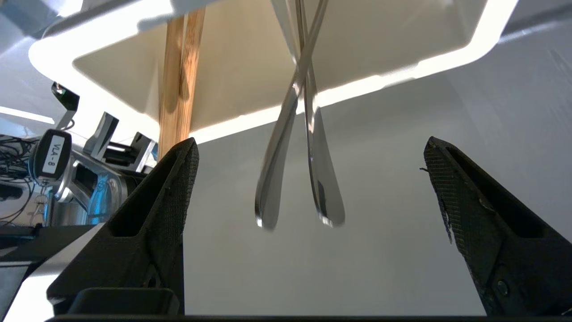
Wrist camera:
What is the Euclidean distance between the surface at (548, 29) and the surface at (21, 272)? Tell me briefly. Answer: About 61.5 cm, straight-line.
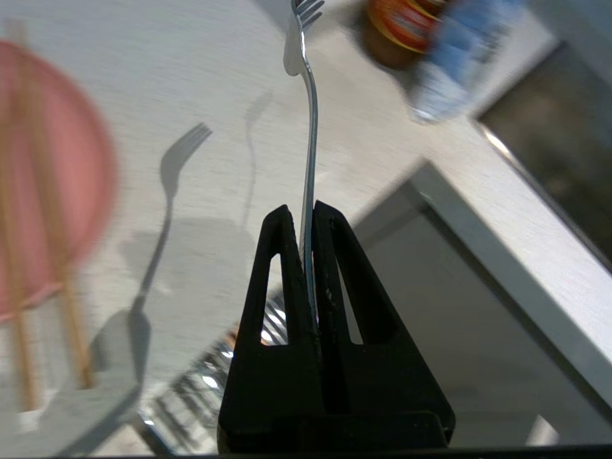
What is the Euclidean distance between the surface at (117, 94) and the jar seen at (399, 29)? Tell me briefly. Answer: About 28.7 cm, straight-line.
